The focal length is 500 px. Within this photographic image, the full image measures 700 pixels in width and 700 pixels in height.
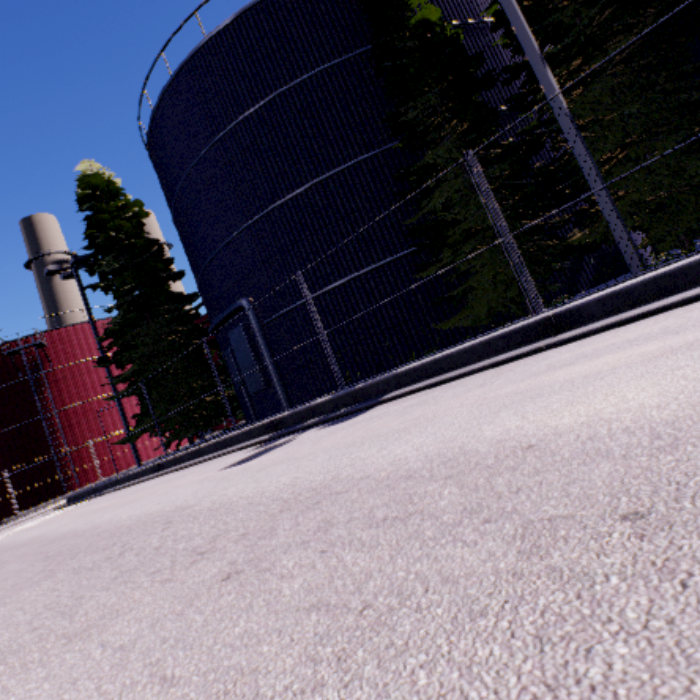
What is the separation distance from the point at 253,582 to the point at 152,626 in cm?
32

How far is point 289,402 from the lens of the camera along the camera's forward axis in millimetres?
16145

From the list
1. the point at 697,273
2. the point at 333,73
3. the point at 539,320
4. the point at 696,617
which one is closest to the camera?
the point at 696,617

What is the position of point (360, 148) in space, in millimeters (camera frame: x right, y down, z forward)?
(312, -5989, 14331)

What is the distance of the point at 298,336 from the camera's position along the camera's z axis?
1579 centimetres

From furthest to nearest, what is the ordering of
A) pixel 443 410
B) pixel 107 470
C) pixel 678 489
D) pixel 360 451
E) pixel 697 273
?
pixel 107 470 > pixel 697 273 > pixel 443 410 > pixel 360 451 > pixel 678 489

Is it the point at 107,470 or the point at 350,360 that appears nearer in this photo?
the point at 350,360

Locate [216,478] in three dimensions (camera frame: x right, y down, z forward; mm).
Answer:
(-1359, 1279, 5401)

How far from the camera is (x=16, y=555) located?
20.2 feet

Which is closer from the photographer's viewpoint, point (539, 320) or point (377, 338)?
point (539, 320)

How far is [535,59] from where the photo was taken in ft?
25.3

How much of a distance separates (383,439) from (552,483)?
2.01 m

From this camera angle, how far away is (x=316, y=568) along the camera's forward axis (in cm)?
149

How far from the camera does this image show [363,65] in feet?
46.9

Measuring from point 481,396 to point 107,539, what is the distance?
303 cm

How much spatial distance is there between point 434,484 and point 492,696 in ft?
3.60

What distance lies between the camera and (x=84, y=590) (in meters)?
2.56

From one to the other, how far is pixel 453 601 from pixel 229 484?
3644 mm

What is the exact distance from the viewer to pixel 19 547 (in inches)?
285

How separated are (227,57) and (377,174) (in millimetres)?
6480

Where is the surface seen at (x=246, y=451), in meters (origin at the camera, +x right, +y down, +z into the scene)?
(-1.50, 1.43, 7.62)

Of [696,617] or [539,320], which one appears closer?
[696,617]

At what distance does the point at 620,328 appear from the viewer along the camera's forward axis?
3.87 meters
